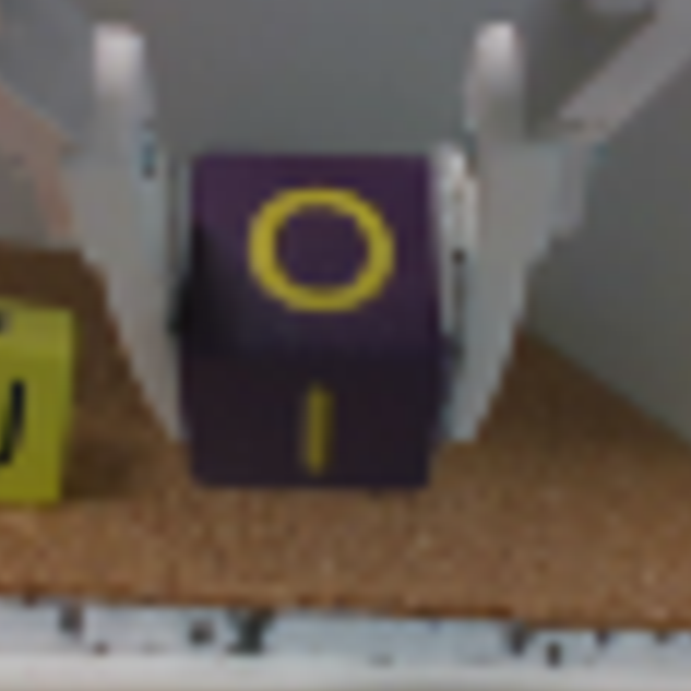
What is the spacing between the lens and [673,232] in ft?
1.285

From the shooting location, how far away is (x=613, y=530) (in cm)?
29.0

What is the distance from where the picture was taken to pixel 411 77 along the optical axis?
494mm

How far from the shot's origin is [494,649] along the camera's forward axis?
0.240m

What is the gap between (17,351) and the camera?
246 millimetres

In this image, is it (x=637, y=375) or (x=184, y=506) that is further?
(x=637, y=375)

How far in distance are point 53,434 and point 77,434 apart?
4.5 cm

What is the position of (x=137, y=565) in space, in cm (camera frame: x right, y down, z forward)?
(-3.9, 4.2, 23.6)

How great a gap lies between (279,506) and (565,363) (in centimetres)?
19.1

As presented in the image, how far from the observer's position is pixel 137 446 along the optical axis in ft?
0.963

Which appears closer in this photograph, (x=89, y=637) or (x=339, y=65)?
(x=89, y=637)

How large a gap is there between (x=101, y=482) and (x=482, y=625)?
0.088 meters

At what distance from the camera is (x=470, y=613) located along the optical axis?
0.242 m

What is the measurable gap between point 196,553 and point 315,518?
0.034 meters

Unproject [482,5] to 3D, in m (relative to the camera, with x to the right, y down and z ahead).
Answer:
(0.053, -0.132, 0.489)

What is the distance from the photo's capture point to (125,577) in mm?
232

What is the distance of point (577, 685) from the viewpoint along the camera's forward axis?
0.777 feet

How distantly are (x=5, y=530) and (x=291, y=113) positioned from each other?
28.1 cm

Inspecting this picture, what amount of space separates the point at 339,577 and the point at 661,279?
0.636ft

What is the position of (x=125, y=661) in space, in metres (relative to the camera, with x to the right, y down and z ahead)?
(-0.038, 0.055, 0.220)

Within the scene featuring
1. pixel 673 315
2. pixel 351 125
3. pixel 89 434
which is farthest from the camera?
pixel 351 125

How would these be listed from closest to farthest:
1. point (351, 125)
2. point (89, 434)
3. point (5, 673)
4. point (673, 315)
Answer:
point (5, 673)
point (89, 434)
point (673, 315)
point (351, 125)

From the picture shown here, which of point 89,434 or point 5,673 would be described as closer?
point 5,673
